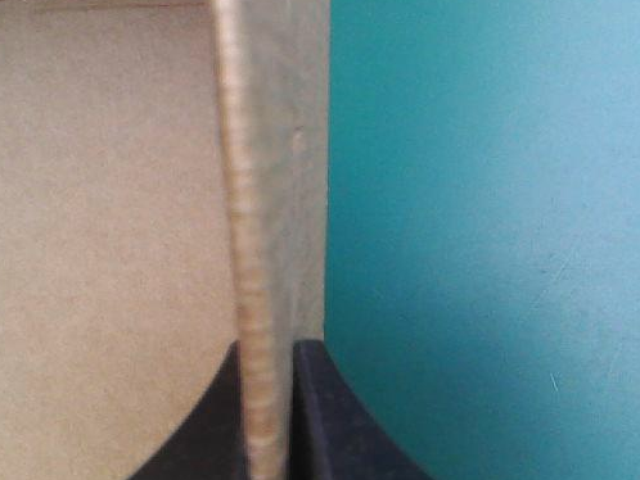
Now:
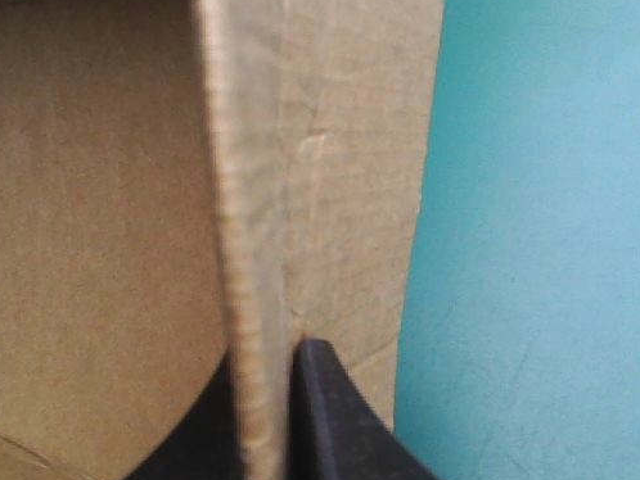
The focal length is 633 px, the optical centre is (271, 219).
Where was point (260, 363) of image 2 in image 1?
moved
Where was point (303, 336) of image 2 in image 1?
moved
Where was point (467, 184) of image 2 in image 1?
[340, 61]
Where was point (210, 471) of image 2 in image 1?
on the gripper
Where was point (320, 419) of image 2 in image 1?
on the gripper
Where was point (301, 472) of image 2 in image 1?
on the gripper
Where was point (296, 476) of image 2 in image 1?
on the gripper
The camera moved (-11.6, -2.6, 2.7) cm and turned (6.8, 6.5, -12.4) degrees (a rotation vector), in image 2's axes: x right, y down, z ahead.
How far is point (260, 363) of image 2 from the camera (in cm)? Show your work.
Match in image 1: it moved, so can't triangulate
Depth ≈ 8.2 cm
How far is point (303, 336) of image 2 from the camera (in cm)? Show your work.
Match in image 1: it moved, so can't triangulate
Depth ≈ 11.4 cm
